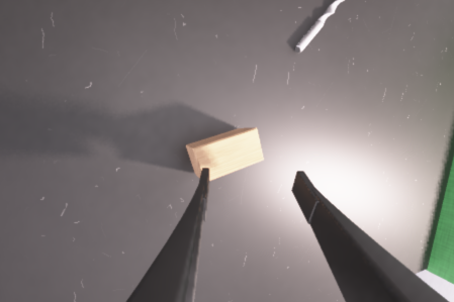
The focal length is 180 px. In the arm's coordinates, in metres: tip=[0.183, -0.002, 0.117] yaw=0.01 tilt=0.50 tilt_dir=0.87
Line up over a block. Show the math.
Block: at (225, 152)
Where the gripper would land: (224, 165)
Offset right in the picture ≈ -0.013 m
Offset up in the picture ≈ 0.018 m
Picture right, in the arm's axes = (cos(yaw), sin(yaw)) = (cos(0.01), sin(0.01)) = (1.000, 0.010)
Picture up, in the arm's axes = (-sin(yaw), cos(yaw)) = (-0.010, 1.000)
Move = offset right · picture right + offset up · picture up = -0.013 · (1.000, 0.010) + 0.018 · (-0.010, 1.000) = (-0.013, 0.018) m
New position = tip + move = (0.183, -0.002) + (-0.013, 0.018) = (0.170, 0.016) m
Length of the move = √((-0.013)² + 0.018²) = 0.022 m
Lined up before the move (within 0.02 m)? 0.022 ≥ 0.02, so no
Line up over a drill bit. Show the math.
Drill bit: at (320, 22)
Where the gripper would land: (224, 165)
Offset right in the picture ≈ 0.102 m
Offset up in the picture ≈ 0.154 m
Picture right, in the arm's axes = (cos(yaw), sin(yaw)) = (cos(0.01), sin(0.01)) = (1.000, 0.010)
Picture up, in the arm's axes = (-sin(yaw), cos(yaw)) = (-0.010, 1.000)
Move = offset right · picture right + offset up · picture up = 0.102 · (1.000, 0.010) + 0.154 · (-0.010, 1.000) = (0.100, 0.155) m
New position = tip + move = (0.183, -0.002) + (0.100, 0.155) = (0.283, 0.153) m
Length of the move = √(0.100² + 0.155²) = 0.184 m
Lined up before the move (within 0.02 m)? 0.184 ≥ 0.02, so no
